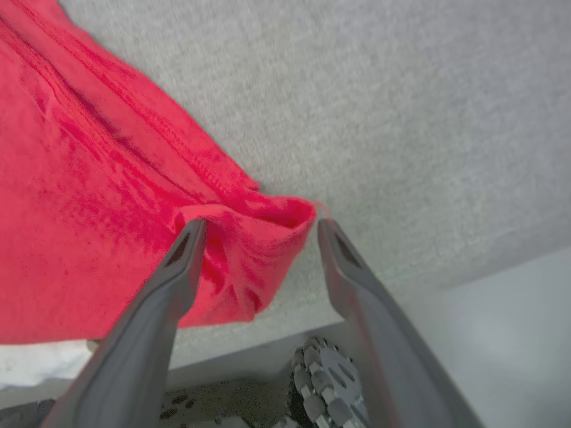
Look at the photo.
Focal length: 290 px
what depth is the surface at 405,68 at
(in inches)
about 5.1in
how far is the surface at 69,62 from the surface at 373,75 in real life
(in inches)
about 5.6in
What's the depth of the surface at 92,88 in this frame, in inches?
about 5.1in
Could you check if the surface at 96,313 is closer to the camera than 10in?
yes
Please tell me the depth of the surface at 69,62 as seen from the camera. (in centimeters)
about 12.8cm
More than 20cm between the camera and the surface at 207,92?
no
